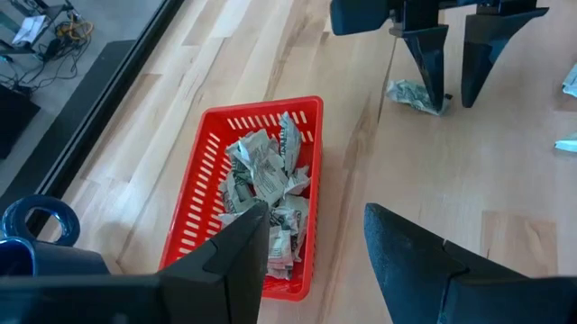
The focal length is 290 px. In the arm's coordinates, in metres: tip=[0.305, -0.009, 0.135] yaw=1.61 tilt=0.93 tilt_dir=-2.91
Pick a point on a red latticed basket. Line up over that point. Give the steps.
Red latticed basket: at (209, 180)
Spot straight below the gripper: (348, 280)
Error right in the image ≈ -0.110 m
Error up in the image ≈ 0.082 m
Image right, in the arm's axes = (cos(yaw), sin(yaw)) = (cos(1.61), sin(1.61)) = (-0.039, 0.999)
Image up, in the arm's axes = (-sin(yaw), cos(yaw)) = (-0.999, -0.039)
Move = error right × image right + error up × image up = -0.110 × (-0.039, 0.999) + 0.082 × (-0.999, -0.039) = (-0.078, -0.113) m
Goal = tip + move = (0.305, -0.009) + (-0.078, -0.113) = (0.227, -0.122) m
Distance to move = √((-0.078)² + (-0.113)²) = 0.137 m
Already lined up (within 0.02 m)? 0.137 ≥ 0.02, so no
